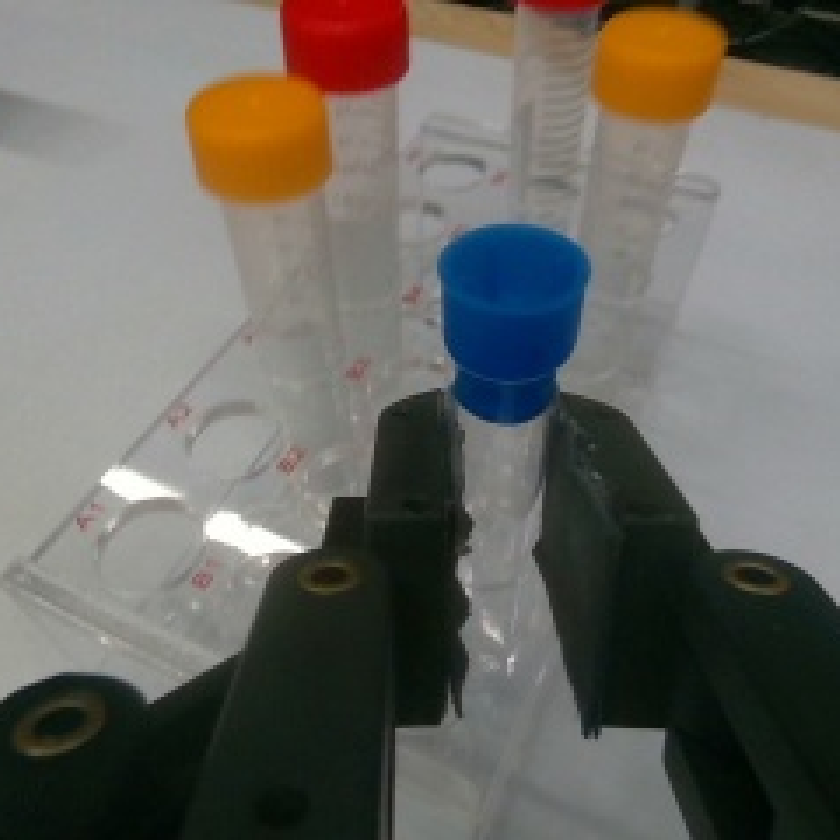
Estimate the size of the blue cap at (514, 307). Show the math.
Real size ≈ 2.0 cm
Edge pixels: (514, 225), (514, 421)
Size in pixels = 421 - 225 = 196 px
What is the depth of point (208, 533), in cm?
12.5
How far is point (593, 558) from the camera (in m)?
0.08
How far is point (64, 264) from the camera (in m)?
0.28
